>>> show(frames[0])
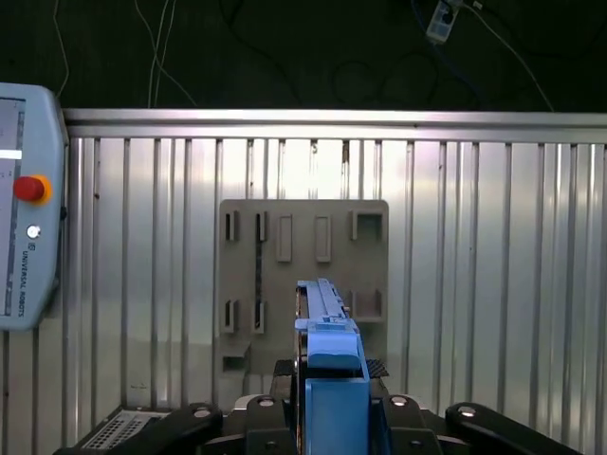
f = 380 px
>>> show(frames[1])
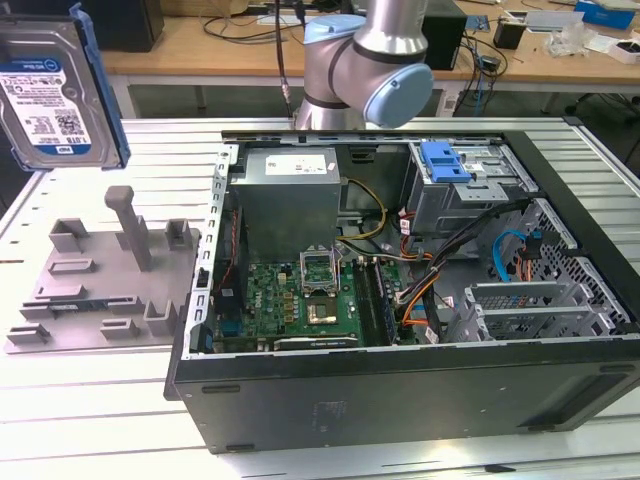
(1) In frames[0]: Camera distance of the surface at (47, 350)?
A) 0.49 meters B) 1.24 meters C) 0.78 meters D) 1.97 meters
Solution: A) 0.49 meters
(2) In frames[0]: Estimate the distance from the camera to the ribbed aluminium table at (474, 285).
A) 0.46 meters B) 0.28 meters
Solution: A) 0.46 meters
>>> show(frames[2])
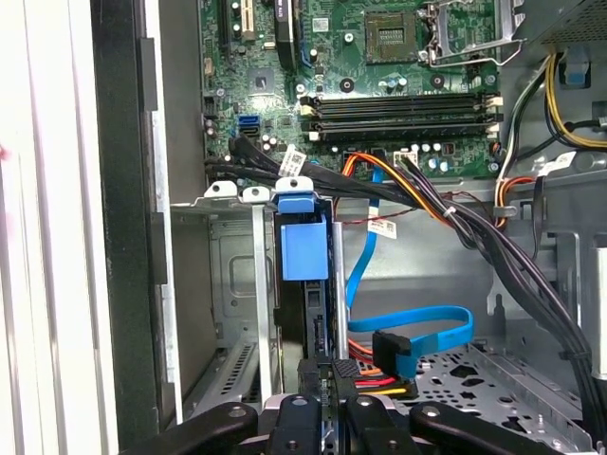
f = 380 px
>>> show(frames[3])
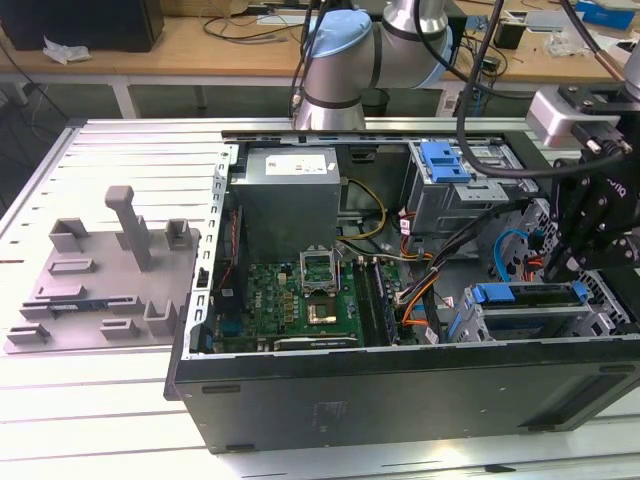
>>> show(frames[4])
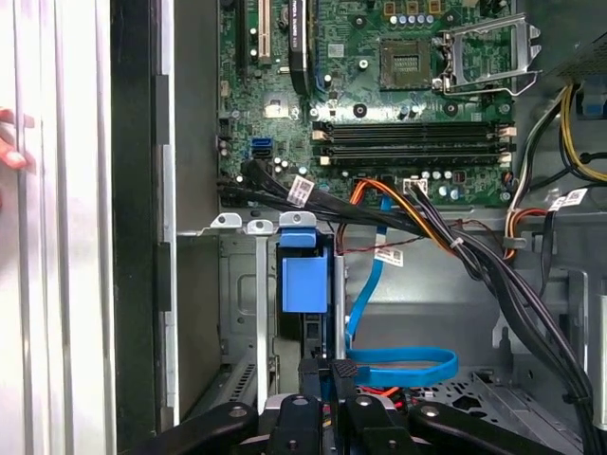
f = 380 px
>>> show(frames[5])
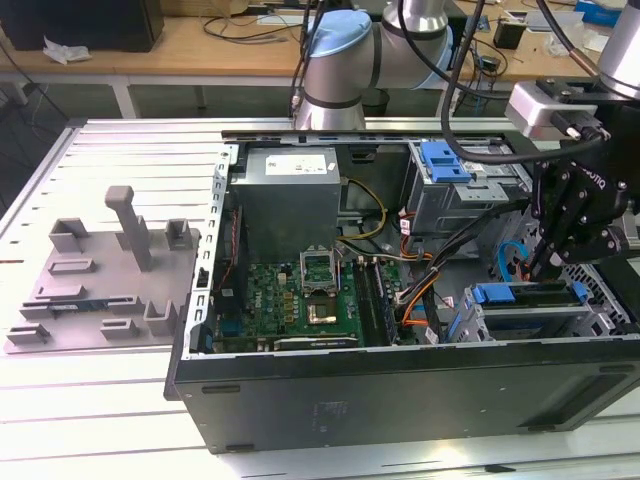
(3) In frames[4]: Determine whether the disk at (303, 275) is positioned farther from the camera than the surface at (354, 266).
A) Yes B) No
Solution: B) No
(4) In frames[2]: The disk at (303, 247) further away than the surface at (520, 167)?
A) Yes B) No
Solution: B) No
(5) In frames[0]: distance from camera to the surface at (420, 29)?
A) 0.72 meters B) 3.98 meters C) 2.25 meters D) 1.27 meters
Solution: D) 1.27 meters
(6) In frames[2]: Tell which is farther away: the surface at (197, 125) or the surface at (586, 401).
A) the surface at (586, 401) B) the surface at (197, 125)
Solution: B) the surface at (197, 125)
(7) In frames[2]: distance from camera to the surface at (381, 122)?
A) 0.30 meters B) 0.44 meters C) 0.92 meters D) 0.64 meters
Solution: A) 0.30 meters
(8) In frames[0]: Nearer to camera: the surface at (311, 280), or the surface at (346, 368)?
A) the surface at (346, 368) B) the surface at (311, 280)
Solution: A) the surface at (346, 368)
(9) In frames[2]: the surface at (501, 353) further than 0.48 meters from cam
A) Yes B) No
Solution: B) No
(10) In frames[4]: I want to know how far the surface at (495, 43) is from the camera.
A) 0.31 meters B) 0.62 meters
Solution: A) 0.31 meters
